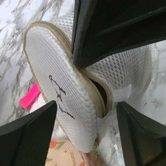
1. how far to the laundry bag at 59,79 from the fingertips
Approximately 3.5 centimetres
